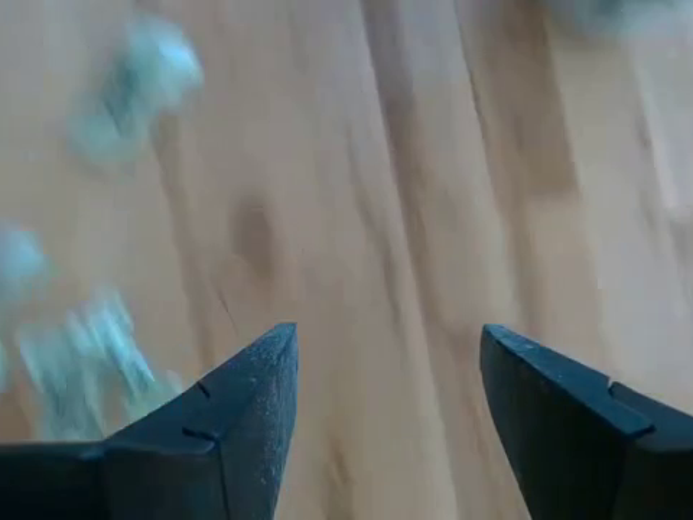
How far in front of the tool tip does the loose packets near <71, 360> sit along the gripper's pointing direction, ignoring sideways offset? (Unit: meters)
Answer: Around 0.062 meters to go.
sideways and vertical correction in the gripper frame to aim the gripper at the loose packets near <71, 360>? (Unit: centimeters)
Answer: Go 11.9 centimeters to the left and 4.5 centimeters down.
